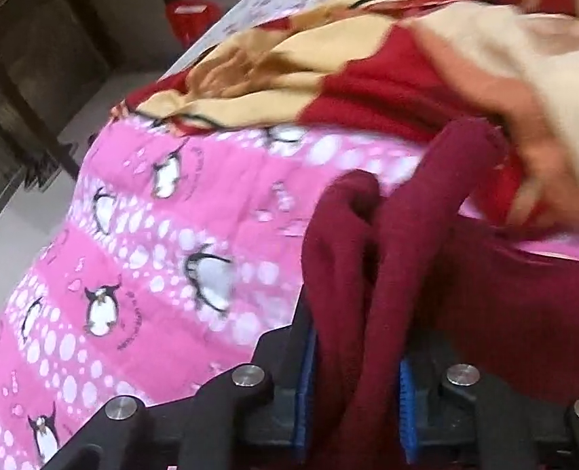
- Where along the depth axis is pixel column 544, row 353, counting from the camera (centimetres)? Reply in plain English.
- In this image, the depth of pixel column 544, row 353 is roughly 15 centimetres.
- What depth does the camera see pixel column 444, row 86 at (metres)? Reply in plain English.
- From the viewpoint of this photo, pixel column 444, row 86 is 0.25 metres away.
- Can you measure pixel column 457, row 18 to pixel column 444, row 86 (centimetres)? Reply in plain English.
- The actual distance between pixel column 457, row 18 and pixel column 444, row 86 is close to 7 centimetres.
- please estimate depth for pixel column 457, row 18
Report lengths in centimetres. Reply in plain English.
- Along the camera's viewing axis, pixel column 457, row 18 is 26 centimetres out.
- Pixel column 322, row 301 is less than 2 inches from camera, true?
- No.
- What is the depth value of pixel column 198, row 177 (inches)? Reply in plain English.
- Measured from the camera, pixel column 198, row 177 is 13 inches away.
